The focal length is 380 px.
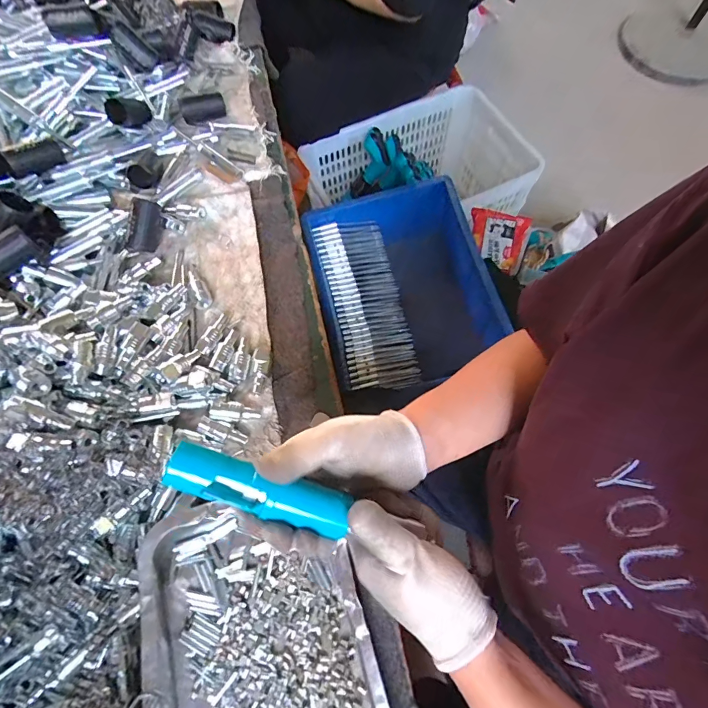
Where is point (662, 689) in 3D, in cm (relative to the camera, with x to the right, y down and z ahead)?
(17.7, 19.2, 21.4)

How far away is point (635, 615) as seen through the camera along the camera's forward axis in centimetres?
22.9

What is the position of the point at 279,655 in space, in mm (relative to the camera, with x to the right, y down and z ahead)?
(-66, 267, 335)

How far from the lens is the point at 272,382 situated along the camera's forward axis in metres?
0.43

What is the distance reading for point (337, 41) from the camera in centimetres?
101.6

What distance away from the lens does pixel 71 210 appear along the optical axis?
0.50 m

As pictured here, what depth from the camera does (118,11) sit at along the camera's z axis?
0.61m

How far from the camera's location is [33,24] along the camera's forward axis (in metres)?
0.57

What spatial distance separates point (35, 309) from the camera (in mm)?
416

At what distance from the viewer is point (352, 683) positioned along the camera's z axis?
32.4 centimetres

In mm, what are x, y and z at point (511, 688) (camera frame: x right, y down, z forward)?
(96, 204, 229)

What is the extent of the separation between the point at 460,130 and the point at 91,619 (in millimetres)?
1260

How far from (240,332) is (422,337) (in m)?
0.39

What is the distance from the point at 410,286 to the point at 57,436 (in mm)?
602

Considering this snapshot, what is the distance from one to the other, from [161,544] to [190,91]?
655mm

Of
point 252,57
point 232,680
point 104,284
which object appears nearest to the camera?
point 232,680

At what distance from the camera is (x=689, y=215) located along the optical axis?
0.657 feet

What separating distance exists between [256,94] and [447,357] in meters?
0.54

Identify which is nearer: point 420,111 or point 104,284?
point 104,284

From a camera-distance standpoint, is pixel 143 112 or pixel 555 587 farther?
pixel 143 112

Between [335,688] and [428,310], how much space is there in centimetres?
58.0

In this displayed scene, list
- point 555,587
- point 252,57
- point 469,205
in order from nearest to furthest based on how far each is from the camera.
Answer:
point 555,587, point 252,57, point 469,205

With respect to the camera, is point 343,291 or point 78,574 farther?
point 343,291
